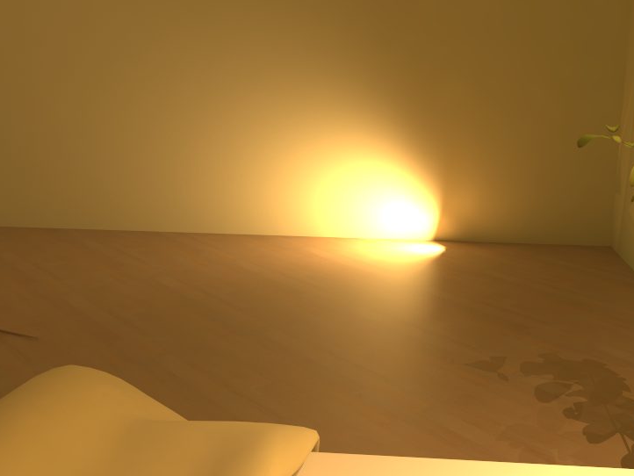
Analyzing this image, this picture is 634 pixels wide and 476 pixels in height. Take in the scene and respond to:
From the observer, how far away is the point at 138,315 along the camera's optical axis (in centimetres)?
288

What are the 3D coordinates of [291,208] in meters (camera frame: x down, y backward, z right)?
(-0.15, -4.00, -0.13)

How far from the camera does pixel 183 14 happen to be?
383 cm

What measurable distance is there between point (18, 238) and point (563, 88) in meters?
2.79

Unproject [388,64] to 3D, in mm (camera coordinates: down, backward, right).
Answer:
(-848, -3767, 350)

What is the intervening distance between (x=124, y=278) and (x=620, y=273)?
2.15 meters

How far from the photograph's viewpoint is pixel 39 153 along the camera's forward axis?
409 centimetres

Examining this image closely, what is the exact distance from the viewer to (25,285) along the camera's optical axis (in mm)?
3219

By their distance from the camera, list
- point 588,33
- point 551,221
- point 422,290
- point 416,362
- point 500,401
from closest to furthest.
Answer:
point 500,401 → point 416,362 → point 422,290 → point 588,33 → point 551,221

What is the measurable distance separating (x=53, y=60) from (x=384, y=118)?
66.9 inches

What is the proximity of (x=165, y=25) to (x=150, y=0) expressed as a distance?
0.14m

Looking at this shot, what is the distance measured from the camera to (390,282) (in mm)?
3269

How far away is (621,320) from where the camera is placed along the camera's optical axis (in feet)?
9.25

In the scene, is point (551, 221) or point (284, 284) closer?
point (284, 284)

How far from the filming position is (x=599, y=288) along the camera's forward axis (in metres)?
3.19

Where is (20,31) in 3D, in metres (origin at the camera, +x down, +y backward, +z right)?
(-1.04, -3.95, -1.49)

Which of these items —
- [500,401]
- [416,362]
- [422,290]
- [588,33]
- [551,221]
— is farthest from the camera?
[551,221]

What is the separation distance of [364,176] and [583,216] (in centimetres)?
111

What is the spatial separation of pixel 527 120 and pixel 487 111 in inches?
7.8

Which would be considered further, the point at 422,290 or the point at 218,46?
the point at 218,46

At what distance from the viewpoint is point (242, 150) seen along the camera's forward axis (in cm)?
396

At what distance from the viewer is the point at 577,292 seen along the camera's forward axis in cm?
314

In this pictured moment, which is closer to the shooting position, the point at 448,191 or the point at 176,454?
the point at 176,454
